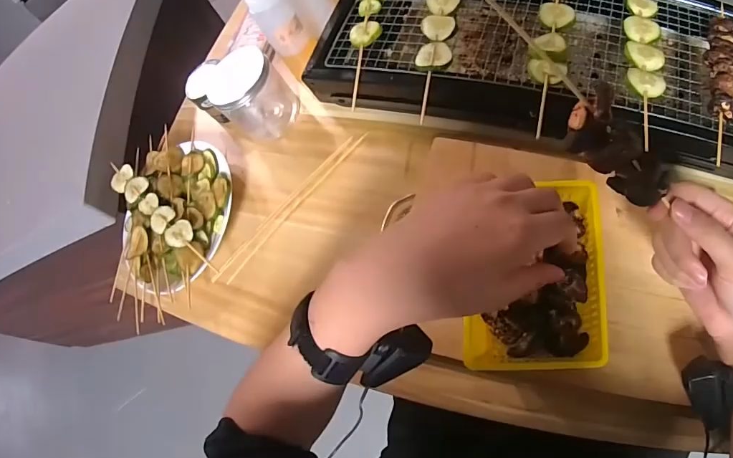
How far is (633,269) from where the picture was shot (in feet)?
1.171

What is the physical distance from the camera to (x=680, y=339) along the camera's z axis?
1.056ft

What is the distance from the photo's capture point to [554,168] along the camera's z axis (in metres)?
0.408

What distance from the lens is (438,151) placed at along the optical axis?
1.515 feet

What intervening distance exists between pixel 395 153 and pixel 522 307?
0.756 ft

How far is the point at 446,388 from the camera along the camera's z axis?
1.267 feet

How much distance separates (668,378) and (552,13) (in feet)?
1.302

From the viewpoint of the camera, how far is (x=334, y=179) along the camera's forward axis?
509 millimetres

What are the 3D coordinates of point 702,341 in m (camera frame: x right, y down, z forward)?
(0.307, 0.107, 0.313)

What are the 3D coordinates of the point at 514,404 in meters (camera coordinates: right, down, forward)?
(0.133, 0.166, 0.374)

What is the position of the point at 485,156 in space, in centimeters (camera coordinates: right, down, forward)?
(12.0, -7.5, 43.7)

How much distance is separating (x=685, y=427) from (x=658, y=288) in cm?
14.4

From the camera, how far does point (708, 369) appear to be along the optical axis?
270 mm

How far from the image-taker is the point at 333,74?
0.497 m

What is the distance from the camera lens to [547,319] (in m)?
0.339
